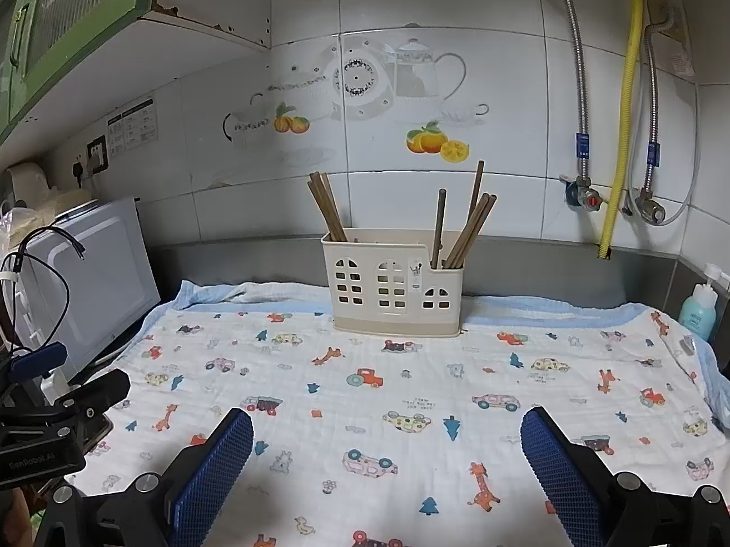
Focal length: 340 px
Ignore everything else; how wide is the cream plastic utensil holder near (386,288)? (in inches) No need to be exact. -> Probably around 7 inches.
